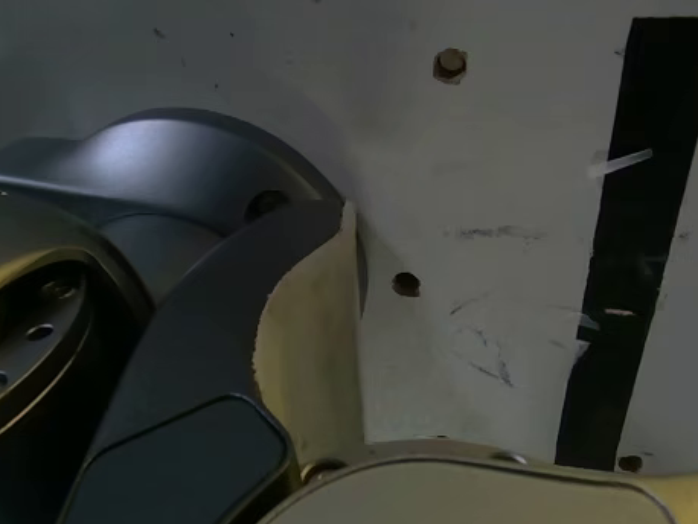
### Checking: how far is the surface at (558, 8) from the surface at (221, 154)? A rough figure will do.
Approx. 9 centimeters

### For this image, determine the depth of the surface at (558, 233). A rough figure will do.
Approx. 17 centimeters

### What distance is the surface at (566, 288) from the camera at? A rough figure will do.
Approx. 18 centimeters

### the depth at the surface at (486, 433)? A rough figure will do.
Approx. 22 centimeters

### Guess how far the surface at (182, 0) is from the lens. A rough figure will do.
Approx. 16 centimeters

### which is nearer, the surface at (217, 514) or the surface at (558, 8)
The surface at (217, 514)

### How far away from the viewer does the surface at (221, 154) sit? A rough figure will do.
Approx. 16 centimeters

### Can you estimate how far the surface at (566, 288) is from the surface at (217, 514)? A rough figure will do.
Approx. 14 centimeters

